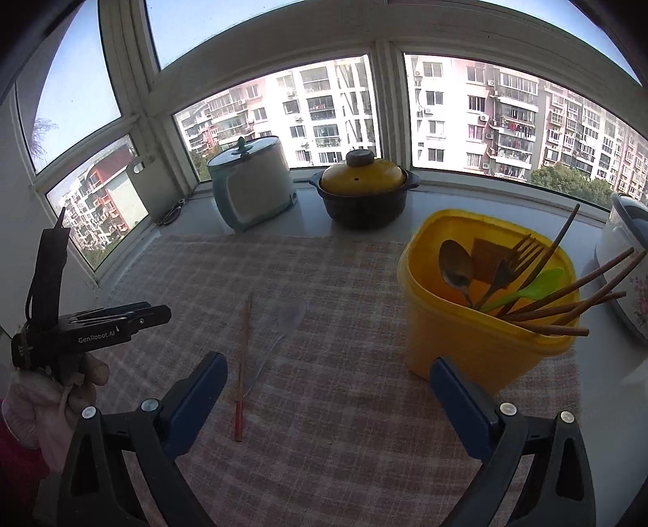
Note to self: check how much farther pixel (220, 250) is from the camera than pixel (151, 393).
~7.8 inches
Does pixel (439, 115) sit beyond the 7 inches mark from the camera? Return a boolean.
True
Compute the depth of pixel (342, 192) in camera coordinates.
~15.0 inches
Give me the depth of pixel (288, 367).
~10.8 inches
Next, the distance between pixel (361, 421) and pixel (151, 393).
~11.5 inches
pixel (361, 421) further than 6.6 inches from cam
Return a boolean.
True
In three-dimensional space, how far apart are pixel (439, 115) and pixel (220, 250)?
~21.5 inches
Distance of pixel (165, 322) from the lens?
~8.3 inches
